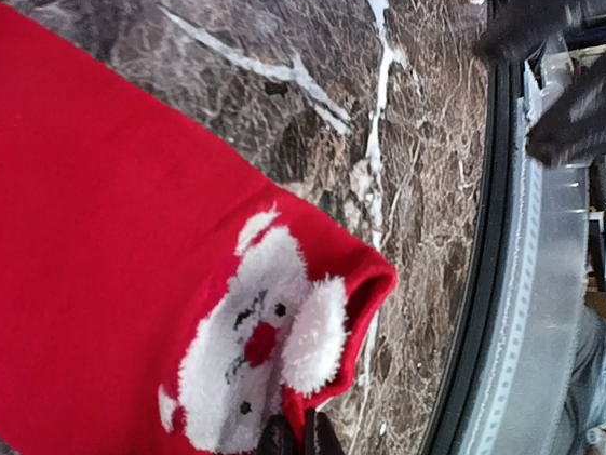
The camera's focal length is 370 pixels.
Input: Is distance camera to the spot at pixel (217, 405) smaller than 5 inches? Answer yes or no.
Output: yes
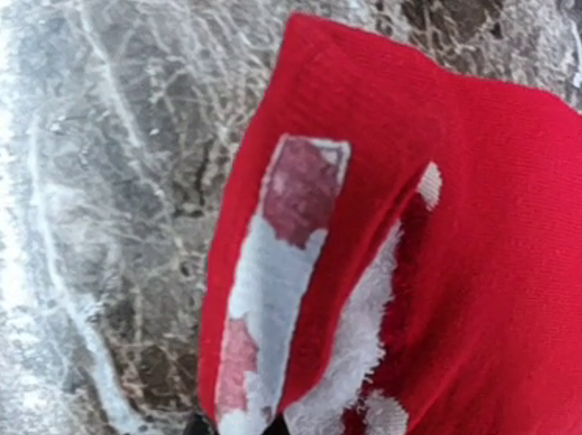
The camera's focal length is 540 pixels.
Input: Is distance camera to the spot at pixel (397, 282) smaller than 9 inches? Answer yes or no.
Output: yes
